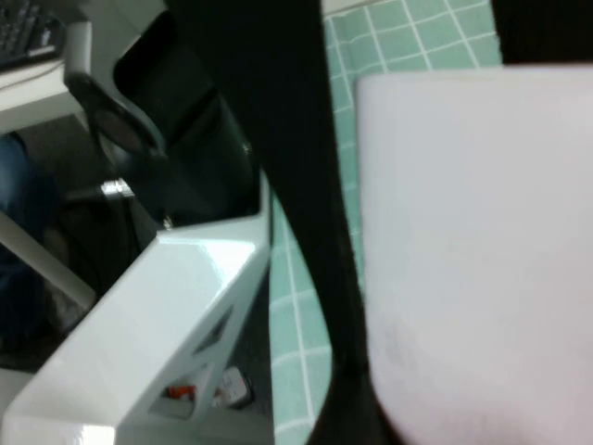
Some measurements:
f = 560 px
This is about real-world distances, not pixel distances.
For the log: distance between the spot at (85, 41) and the spot at (145, 123)?

6.5 cm

Is the spot at (145, 390) in excess of 30 cm from the lens? (yes/no)

Yes

Compared with the spot at (57, 430), is the spot at (85, 41) farther from the camera? (yes/no)

No

